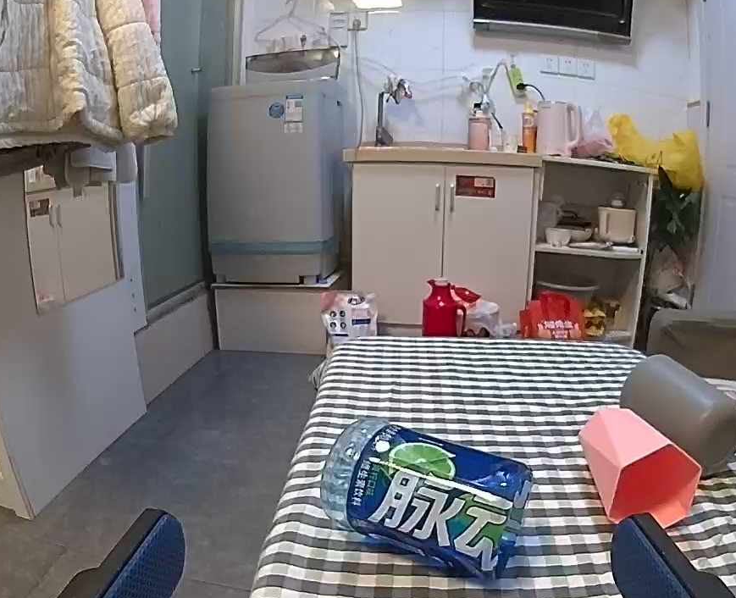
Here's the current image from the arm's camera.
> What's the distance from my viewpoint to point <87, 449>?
Approx. 1244 mm.
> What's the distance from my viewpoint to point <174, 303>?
Approx. 1827 mm.
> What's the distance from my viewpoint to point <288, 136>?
Approx. 1879 mm.
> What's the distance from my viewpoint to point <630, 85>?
Approx. 2066 mm.
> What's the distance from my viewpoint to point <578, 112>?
Approx. 1903 mm.
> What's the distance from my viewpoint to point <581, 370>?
Approx. 554 mm.
